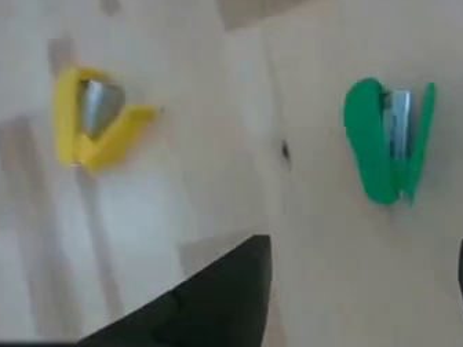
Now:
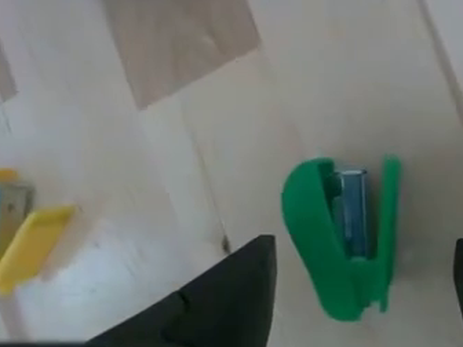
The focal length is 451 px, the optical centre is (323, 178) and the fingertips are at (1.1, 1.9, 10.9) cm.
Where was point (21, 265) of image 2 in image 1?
[109, 150]
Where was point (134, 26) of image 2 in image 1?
out of view
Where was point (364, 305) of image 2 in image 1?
[398, 193]
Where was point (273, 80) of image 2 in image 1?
[343, 20]
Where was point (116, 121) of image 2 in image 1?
[203, 42]
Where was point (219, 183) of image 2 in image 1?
[286, 99]
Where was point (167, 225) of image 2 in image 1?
[237, 129]
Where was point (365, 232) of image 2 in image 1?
[405, 139]
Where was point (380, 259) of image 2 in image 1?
[414, 161]
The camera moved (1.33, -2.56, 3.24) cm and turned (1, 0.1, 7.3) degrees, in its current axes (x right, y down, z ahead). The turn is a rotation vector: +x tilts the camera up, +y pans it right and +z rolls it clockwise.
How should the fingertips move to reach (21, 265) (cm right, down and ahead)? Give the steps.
Same point in image 1: (109, 150)
Lens distortion: small
With the camera's turn undone = (109, 150) rotated by (-1, -0.1, -7.3) degrees = (107, 185)
Shift in x = 107 - 21 = 86 px
Pixels from centre = 107 - 323 = -216 px
Depth = (focal length * move right - pixels from centre * move ahead) / shift = (451 * 1.33 - (-216) * 3.24) / 86 = (599.83 - (-699.84)) / 86 = 1299.67 / 86 = 15.1 cm
Right of the camera ~ -10.3 cm
Down from the camera ~ 2.9 cm
From the fingertips = (right, down, depth) - fingertips = (-10.3, 2.9, 15.1) - (1.1, 1.9, 10.9) = (-11.4, 1.0, 4.2) cm
Would closing now pinch that exact spot? no
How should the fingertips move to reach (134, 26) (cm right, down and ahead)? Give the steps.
Same point in image 1: out of view, so can't triangulate
Depth by eye ~ 13.7 cm
Right of the camera = (x - centre x) * depth / focal length = (134 - 323) * 13.7 / 451 = -5.7 cm
Down from the camera = (y - centre y) * depth / focal length = (26 - 178) * 13.7 / 451 = -4.6 cm
From the fingertips = (right, down, depth) - fingertips = (-5.7, -4.6, 13.7) - (1.1, 1.9, 10.9) = (-6.8, -6.5, 2.8) cm
Would closing now pinch that exact spot? no
